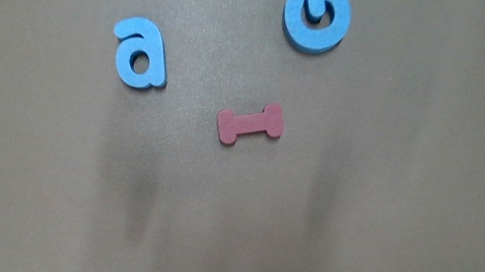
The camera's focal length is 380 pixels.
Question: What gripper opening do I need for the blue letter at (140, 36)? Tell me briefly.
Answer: Close to 1 inch.

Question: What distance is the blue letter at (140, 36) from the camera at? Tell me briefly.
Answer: Depth: 7 inches.

